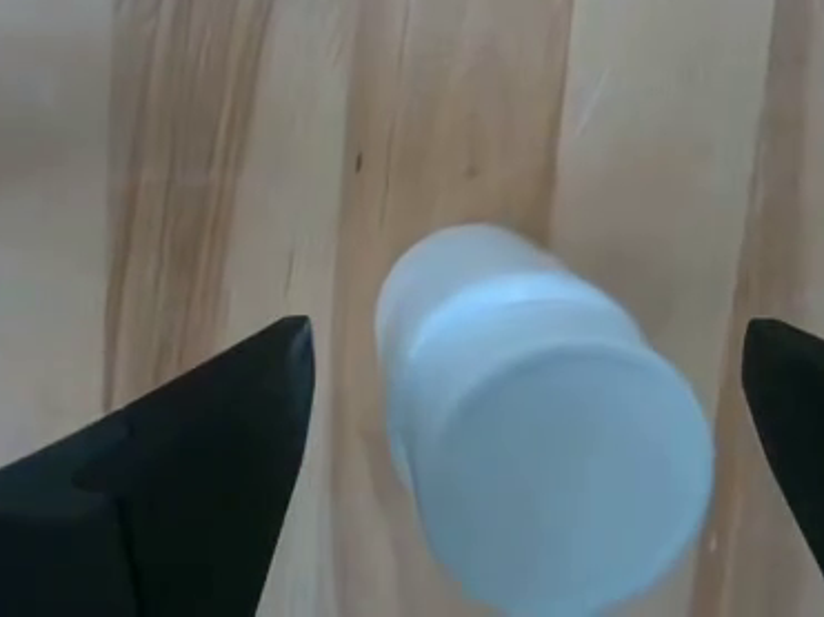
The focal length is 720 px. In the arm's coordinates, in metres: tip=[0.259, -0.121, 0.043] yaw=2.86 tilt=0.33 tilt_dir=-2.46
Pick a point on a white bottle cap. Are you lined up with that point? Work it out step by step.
White bottle cap: pixel (547, 427)
Where the gripper would land: (534, 349)
Gap right in the picture ≈ -0.007 m
Gap up in the picture ≈ -0.001 m
Picture right, in the arm's axes = (cos(yaw), sin(yaw)) = (cos(2.86), sin(2.86)) = (-0.961, 0.278)
Picture up, in the arm's axes = (-sin(yaw), cos(yaw)) = (-0.278, -0.961)
Move = gap right · picture right + gap up · picture up = -0.007 · (-0.961, 0.278) + (-0.001) · (-0.278, -0.961) = (0.007, -0.001) m
Goal = tip + move = (0.259, -0.121) + (0.007, -0.001) = (0.266, -0.122) m
Length of the move = √(0.007² + (-0.001)²) = 0.007 m
Lined up (within 0.02 m)? 0.007 < 0.02, so yes
